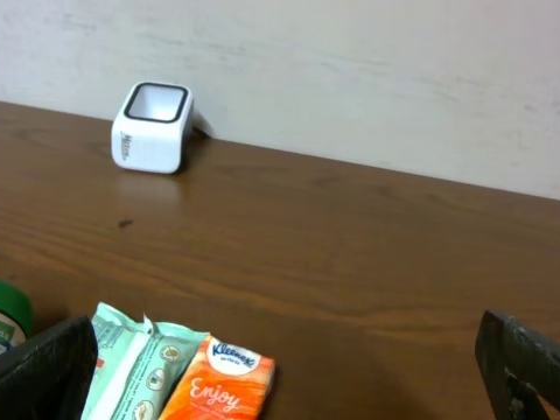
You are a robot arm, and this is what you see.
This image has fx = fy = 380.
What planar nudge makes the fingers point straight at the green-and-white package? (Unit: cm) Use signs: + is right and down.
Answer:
[-8.3, +10.6]
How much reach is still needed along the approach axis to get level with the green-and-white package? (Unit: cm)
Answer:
10.5
